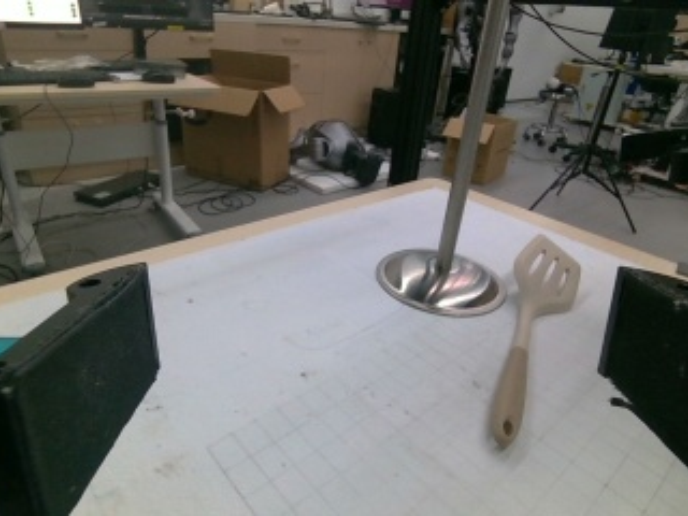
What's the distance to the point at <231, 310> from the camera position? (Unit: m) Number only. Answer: 0.46
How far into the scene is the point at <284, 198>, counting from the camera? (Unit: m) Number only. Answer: 2.39
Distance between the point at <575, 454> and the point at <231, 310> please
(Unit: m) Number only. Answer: 0.32
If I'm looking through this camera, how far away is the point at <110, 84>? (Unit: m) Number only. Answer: 1.51
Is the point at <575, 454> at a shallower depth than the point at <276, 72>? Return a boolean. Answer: true
